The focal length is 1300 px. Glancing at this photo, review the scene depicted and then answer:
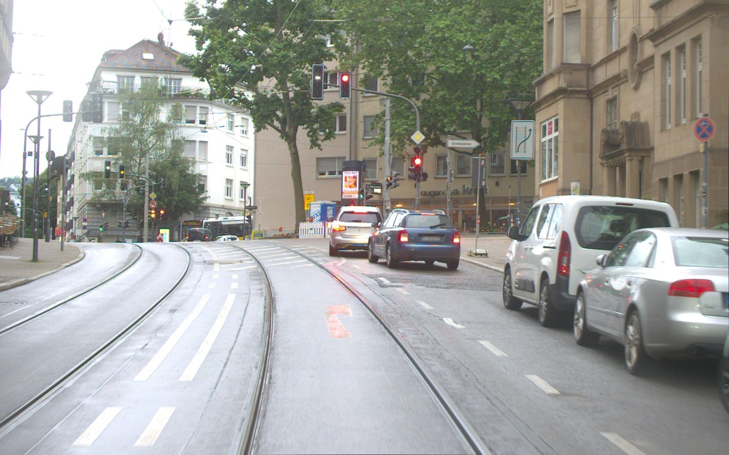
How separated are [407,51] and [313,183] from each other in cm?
1224

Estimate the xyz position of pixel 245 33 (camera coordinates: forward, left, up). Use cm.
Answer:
(7840, 704, 1133)

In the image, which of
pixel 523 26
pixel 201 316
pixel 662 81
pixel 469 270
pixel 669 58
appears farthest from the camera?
pixel 523 26

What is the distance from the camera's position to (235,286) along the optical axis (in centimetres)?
2292

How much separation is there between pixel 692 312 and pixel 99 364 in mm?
5443

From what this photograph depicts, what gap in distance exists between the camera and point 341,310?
18136 mm

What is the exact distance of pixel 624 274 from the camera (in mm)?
13530

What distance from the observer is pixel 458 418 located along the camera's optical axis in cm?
920

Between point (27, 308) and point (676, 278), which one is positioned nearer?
point (676, 278)

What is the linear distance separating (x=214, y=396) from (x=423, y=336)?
200 inches

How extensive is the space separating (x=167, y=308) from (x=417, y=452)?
1081 cm

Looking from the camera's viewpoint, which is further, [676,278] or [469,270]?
[469,270]

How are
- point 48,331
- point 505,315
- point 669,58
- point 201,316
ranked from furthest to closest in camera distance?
point 669,58 > point 505,315 > point 201,316 > point 48,331

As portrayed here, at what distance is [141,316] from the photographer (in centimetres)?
1709

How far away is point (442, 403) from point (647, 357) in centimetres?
306

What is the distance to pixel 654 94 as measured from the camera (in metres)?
38.0

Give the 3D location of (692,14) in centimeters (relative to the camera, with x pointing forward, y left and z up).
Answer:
(3123, -793, 498)

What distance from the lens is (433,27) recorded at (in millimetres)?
71069

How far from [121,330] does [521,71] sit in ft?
178

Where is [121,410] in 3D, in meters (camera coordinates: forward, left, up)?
(9.41, 1.74, -1.35)

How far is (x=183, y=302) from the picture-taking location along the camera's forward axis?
19.1 metres

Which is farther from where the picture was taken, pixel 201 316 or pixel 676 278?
pixel 201 316

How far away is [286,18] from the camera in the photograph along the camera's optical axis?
79.4m
